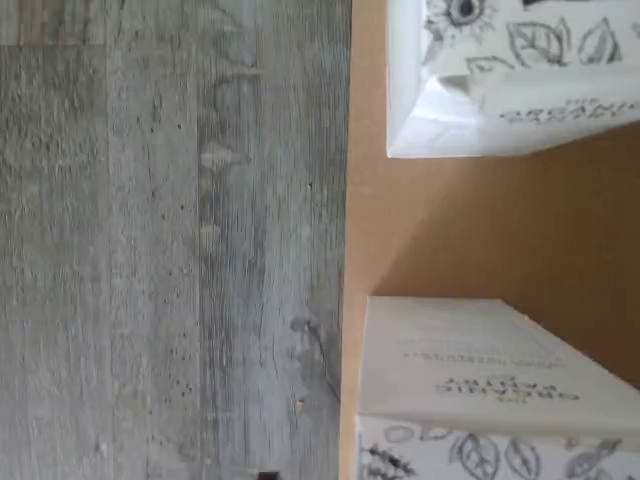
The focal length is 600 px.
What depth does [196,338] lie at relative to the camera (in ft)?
1.235

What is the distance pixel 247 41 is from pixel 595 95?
28.0 centimetres

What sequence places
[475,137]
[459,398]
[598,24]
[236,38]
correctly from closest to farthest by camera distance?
1. [598,24]
2. [459,398]
3. [475,137]
4. [236,38]

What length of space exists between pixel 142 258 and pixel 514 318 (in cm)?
23.3

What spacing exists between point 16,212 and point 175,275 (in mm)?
105

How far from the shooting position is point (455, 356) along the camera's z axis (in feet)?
0.545

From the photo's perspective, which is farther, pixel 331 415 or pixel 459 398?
pixel 331 415

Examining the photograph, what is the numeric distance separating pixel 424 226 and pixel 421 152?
0.046m

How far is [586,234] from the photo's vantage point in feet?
0.943

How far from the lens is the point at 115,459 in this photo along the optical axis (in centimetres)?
38.4

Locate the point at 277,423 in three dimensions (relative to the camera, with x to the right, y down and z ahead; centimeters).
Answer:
(-3.2, 10.8, 37.9)

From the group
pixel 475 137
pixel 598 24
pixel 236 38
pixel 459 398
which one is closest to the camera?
pixel 598 24

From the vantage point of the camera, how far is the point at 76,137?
1.209 feet

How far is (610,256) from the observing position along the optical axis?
0.287m

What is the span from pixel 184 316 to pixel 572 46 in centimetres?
31.0

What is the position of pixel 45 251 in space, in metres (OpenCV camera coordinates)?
(-0.175, 0.000, 0.375)

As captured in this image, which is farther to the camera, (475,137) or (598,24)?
(475,137)

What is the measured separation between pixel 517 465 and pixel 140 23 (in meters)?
0.340

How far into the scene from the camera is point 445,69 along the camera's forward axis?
4.38 inches

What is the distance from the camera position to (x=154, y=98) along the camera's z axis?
1.199 feet

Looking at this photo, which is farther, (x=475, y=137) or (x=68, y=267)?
(x=68, y=267)

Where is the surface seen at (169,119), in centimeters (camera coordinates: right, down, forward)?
(-9.6, -8.0, 36.6)

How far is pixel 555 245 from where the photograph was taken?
289mm
